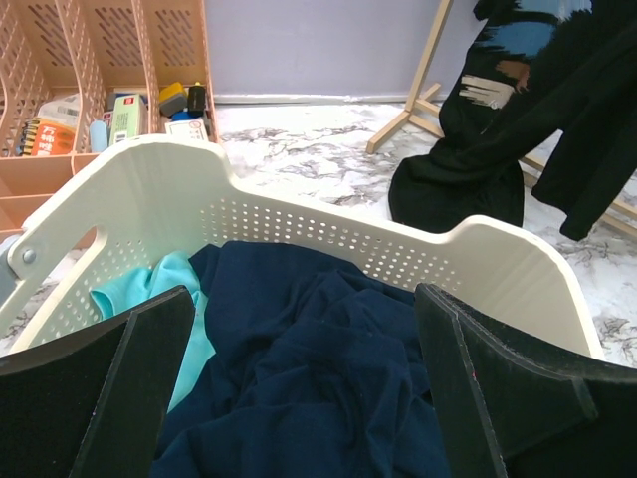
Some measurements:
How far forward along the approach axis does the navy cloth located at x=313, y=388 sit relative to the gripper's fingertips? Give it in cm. roughly 1.4 centimeters
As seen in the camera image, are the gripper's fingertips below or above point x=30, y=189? below
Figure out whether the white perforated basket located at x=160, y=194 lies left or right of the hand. left
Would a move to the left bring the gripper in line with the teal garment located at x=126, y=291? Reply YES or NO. YES
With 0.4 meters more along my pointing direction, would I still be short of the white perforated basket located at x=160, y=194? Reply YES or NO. NO
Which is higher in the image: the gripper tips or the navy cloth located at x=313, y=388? the gripper tips
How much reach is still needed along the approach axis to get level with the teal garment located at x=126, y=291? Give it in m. roughly 0.104 meters
